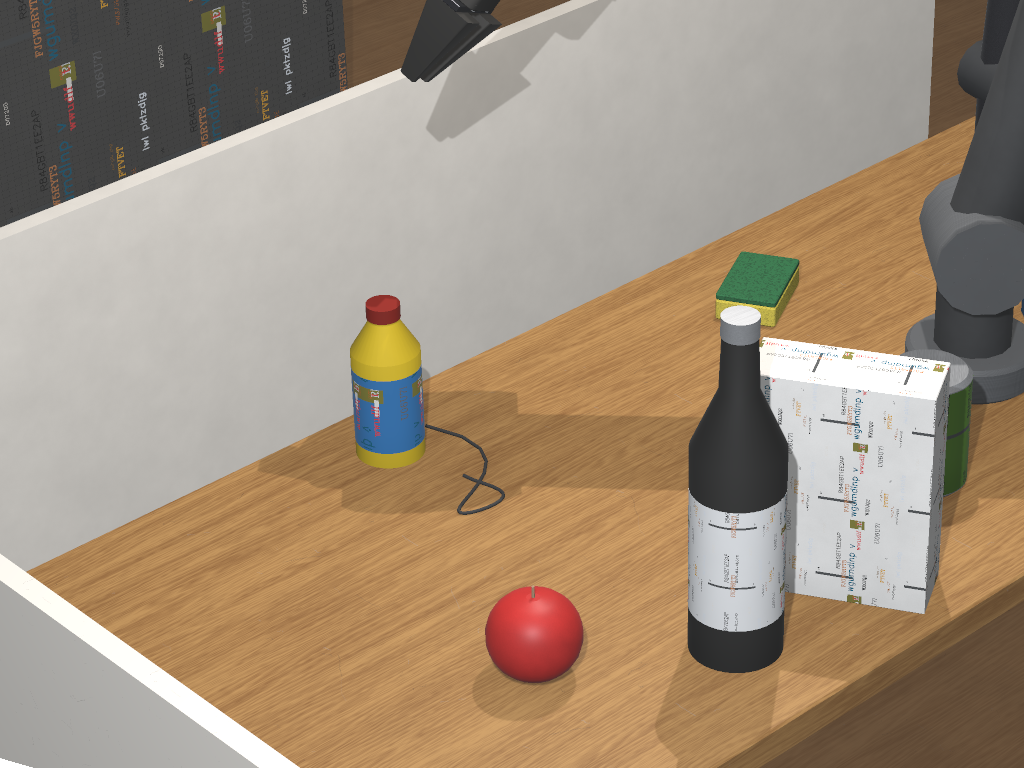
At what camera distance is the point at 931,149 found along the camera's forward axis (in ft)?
10.124

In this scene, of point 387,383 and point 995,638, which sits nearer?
point 387,383

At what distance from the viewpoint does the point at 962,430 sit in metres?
2.490

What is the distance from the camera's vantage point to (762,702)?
2.279 m

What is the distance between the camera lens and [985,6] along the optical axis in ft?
17.244

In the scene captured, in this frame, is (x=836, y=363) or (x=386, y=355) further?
(x=386, y=355)

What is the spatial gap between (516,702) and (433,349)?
887mm

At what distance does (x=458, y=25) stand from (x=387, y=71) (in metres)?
2.634

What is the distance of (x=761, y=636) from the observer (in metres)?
2.299

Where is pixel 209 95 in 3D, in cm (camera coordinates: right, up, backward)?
(-45.6, 43.5, -444.4)

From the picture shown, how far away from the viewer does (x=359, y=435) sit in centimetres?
258.0

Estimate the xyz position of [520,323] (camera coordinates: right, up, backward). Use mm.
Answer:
(9, 66, -3204)

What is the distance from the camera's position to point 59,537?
2.856 metres

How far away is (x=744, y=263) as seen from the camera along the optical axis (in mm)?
2826

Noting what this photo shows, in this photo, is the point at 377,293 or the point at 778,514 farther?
the point at 377,293

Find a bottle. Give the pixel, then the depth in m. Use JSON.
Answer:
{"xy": [387, 388], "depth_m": 2.539}

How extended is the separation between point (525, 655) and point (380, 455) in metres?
0.363

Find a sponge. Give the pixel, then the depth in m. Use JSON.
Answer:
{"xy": [759, 285], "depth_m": 2.788}

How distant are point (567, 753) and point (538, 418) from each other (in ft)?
1.589
